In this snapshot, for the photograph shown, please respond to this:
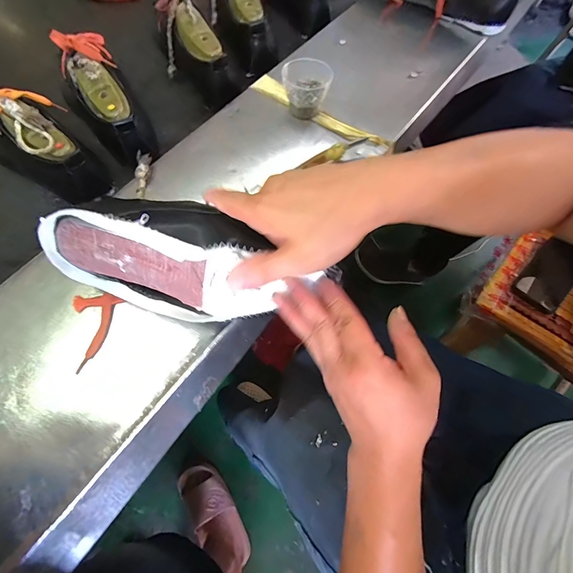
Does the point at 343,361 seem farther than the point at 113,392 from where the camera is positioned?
No

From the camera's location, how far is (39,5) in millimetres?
638

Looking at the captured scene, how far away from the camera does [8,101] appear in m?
0.37

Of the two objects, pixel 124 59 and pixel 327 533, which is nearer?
pixel 327 533

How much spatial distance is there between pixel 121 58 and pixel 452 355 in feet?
2.48

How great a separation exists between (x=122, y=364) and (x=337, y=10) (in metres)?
0.73

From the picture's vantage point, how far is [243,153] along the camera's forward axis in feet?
1.38

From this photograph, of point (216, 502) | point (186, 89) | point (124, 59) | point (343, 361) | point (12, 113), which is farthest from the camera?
point (216, 502)

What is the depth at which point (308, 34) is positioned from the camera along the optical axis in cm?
57.3

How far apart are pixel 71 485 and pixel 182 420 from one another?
3.92 inches

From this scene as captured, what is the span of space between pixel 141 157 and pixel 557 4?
6.600 ft

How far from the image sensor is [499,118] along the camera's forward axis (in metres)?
0.69

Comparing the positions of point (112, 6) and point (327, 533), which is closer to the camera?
point (327, 533)

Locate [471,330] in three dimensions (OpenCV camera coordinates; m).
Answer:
(0.377, 0.090, 0.664)

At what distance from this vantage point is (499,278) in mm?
614

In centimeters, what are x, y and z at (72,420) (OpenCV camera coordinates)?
(-19.2, 12.0, 29.3)

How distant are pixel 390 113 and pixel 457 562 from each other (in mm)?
578

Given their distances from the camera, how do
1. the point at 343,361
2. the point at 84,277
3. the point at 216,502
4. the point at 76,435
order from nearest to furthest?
the point at 343,361
the point at 76,435
the point at 84,277
the point at 216,502

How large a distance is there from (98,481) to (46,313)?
0.17m

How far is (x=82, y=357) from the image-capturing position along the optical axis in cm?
31.7

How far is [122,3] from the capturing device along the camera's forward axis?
62.6cm

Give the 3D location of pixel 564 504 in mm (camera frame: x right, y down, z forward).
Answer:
(237, 185, 277)

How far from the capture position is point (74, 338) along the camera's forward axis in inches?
12.77
